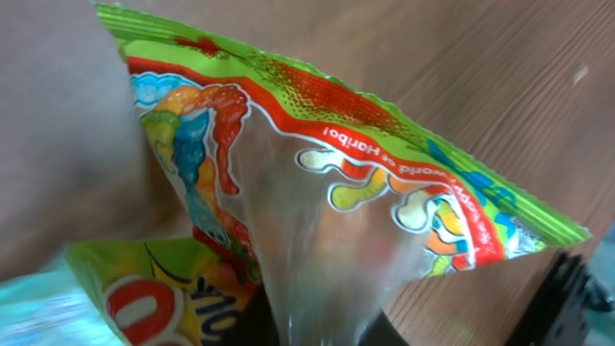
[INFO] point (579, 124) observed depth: 0.38 m
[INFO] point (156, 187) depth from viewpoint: 0.18 m
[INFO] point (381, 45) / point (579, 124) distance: 0.31 m
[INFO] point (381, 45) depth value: 0.24 m
